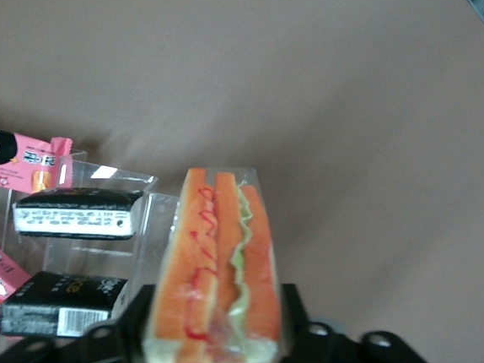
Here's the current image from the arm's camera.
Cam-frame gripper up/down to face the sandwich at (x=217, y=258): Up.
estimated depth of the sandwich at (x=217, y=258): 14.2 centimeters.
